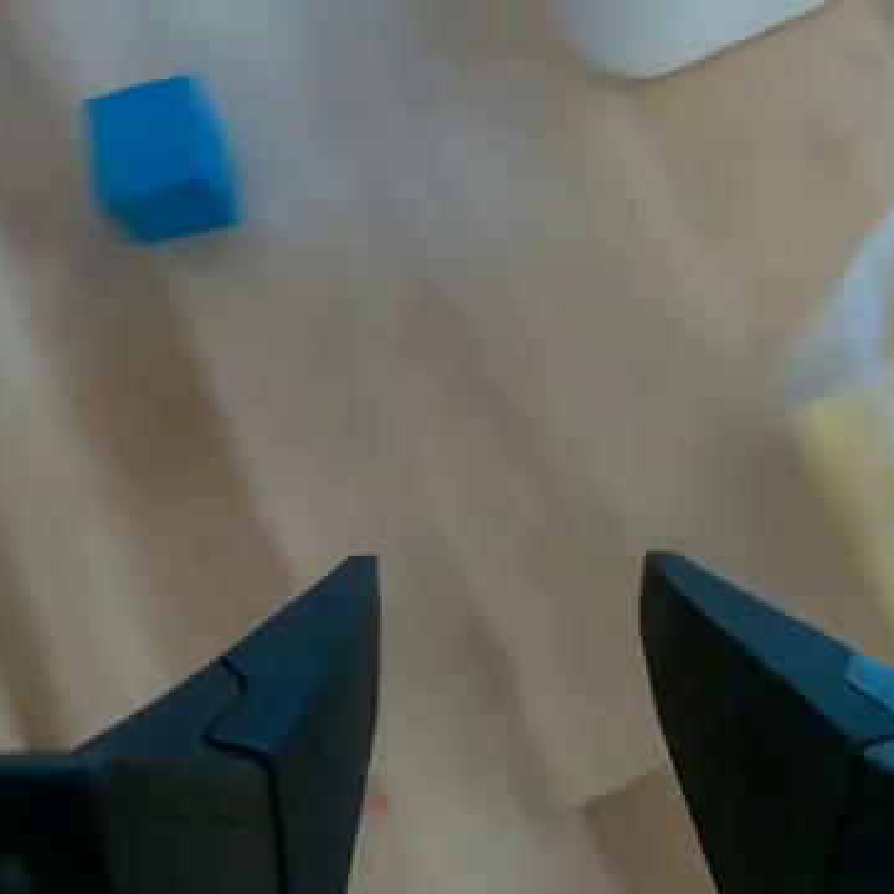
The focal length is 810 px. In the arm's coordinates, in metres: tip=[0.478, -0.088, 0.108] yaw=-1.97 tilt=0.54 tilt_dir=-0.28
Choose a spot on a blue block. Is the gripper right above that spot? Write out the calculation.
Blue block: pixel (160, 152)
Where the gripper would land: (507, 590)
Offset right in the picture ~ -0.089 m
Offset up in the picture ~ 0.111 m
Picture right, in the arm's axes = (cos(yaw), sin(yaw)) = (cos(-1.97), sin(-1.97)) = (-0.389, -0.921)
Picture up, in the arm's axes = (-sin(yaw), cos(yaw)) = (0.921, -0.389)
Move = offset right * picture right + offset up * picture up = -0.089 * (-0.389, -0.921) + 0.111 * (0.921, -0.389) = (0.137, 0.039) m
New position = tip + move = (0.478, -0.088) + (0.137, 0.039) = (0.615, -0.049) m
Distance to move = sqrt(0.137**2 + 0.039**2) = 0.142 m
Lined up (within 0.02 m)? 0.142 >= 0.02, so no
